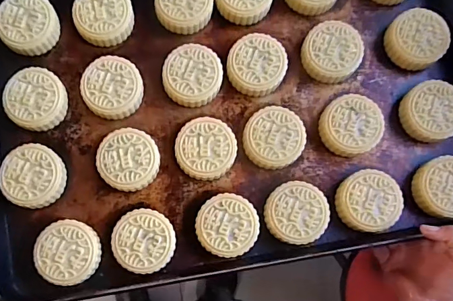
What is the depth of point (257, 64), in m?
0.486
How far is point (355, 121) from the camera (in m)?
0.476
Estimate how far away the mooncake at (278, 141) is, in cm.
48.6
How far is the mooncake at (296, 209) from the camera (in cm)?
47.4
